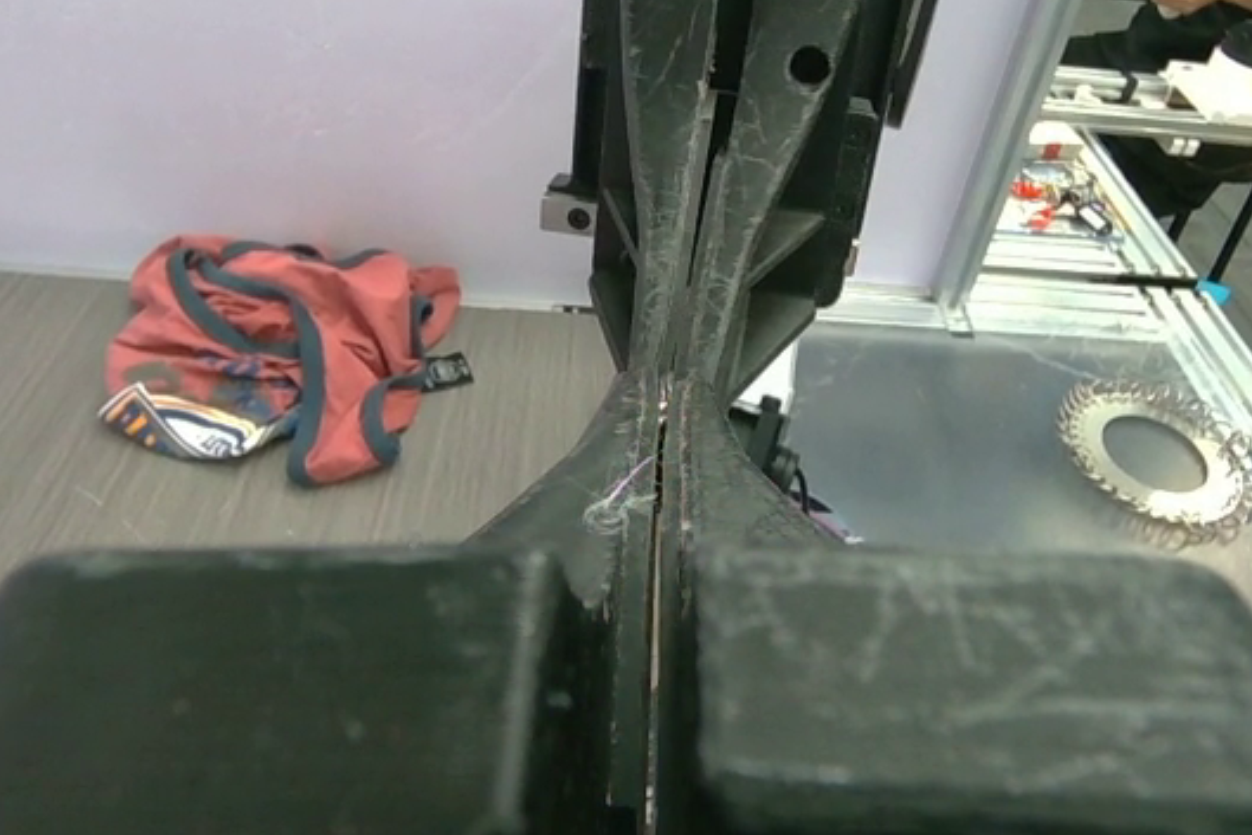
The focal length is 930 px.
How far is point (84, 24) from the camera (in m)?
0.737
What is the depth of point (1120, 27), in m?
1.471
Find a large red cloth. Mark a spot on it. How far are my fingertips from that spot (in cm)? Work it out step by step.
Where the fingertips would meet: at (653, 395), depth ≈ 14.9 cm
Large red cloth: at (254, 344), depth ≈ 72.0 cm
Forward = object depth - fingertip depth = 72.0 - 14.9 = 57.1 cm
Right of the fingertips ≈ -32.0 cm
Down from the fingertips ≈ 2.5 cm
Straight-line distance = √(forward² + right² + down²) = √(57.1² + (-32.0)² + 2.5²) = 65.5 cm
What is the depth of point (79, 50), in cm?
75.1
